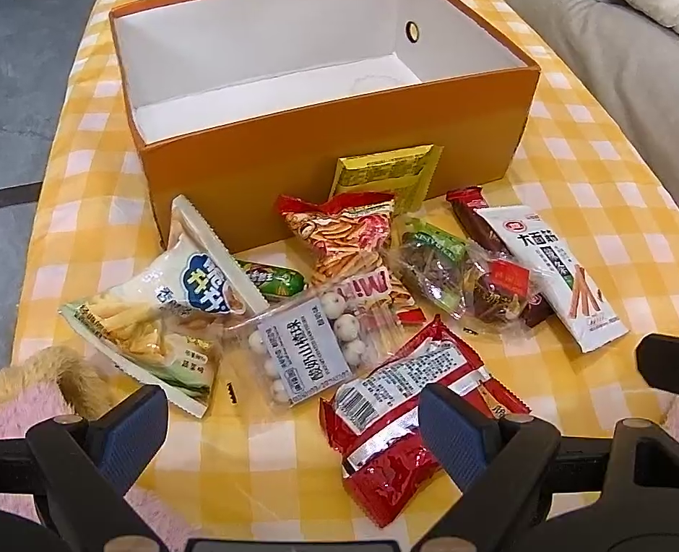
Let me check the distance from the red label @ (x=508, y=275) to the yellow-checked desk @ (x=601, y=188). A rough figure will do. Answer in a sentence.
Between the red label @ (x=508, y=275) and the yellow-checked desk @ (x=601, y=188), the distance is 19 centimeters.
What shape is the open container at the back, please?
Rectangular, like a shoebox.
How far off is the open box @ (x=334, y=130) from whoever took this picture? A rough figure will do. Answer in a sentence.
The camera sees the open box @ (x=334, y=130) at a depth of 33 centimeters.
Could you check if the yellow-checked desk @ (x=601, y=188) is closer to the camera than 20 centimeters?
No
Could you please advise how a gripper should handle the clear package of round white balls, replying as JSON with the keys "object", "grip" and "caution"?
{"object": "clear package of round white balls", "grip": "hold gently by the edges of the package", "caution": "avoid squeezing hard, as the contents could be crushed"}
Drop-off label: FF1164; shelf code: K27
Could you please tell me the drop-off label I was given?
The drop-off label is FF1164.
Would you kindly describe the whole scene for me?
Several packaged snacks are scattered on a yellow and white checked cloth, in front of an open orange-brown box with a white interior. Dark gripper parts are visible along the bottom of the view. A pale upholstered surface can be seen at the upper right.
